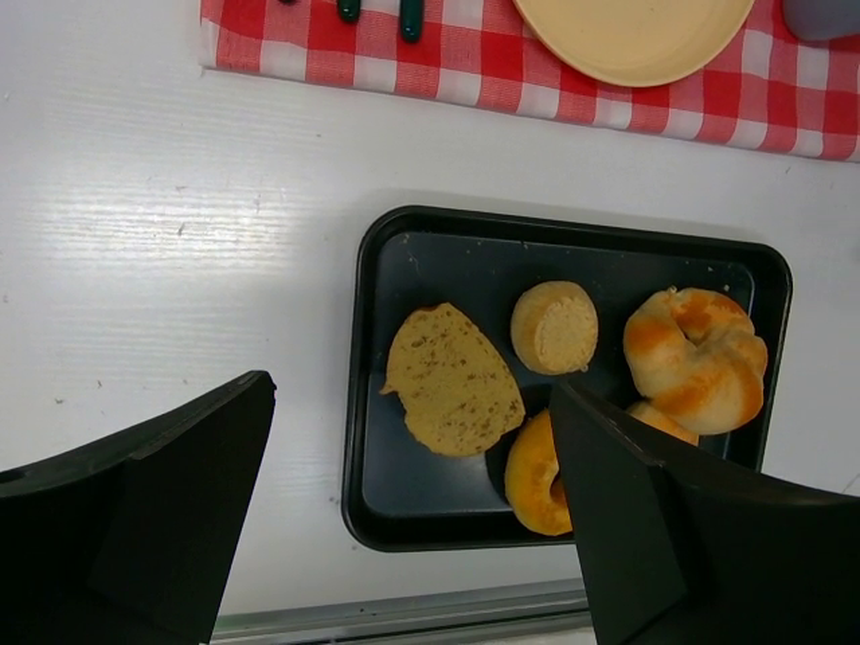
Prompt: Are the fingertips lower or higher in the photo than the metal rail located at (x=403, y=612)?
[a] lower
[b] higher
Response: b

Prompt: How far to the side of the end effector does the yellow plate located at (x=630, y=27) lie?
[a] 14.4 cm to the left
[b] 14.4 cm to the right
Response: b

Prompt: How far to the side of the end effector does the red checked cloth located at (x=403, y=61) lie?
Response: 1.3 cm to the left

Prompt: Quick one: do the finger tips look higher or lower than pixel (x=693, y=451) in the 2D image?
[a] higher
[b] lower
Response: a

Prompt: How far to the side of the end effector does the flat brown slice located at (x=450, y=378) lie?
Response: 1.9 cm to the right

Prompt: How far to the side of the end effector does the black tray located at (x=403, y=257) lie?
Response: 1.4 cm to the left

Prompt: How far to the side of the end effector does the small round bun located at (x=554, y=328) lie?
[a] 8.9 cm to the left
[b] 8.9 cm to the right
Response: b

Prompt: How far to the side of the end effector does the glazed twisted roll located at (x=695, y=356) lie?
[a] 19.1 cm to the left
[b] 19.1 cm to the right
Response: b

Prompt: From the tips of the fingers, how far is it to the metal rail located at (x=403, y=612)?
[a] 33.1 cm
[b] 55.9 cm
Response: a

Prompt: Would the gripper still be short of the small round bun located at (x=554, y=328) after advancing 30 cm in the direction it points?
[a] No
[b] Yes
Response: a

